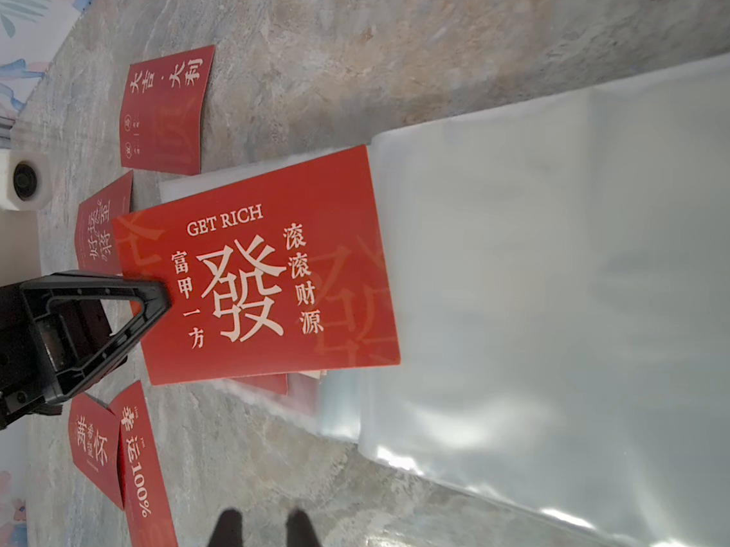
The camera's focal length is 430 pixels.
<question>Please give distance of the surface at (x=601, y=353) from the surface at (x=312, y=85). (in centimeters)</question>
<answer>approx. 19.8 centimetres</answer>
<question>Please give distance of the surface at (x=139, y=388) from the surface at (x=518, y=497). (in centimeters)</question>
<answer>approx. 33.7 centimetres</answer>
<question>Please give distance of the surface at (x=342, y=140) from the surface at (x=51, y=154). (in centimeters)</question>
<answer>approx. 50.2 centimetres</answer>
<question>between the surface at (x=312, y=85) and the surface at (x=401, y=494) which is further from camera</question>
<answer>the surface at (x=312, y=85)</answer>
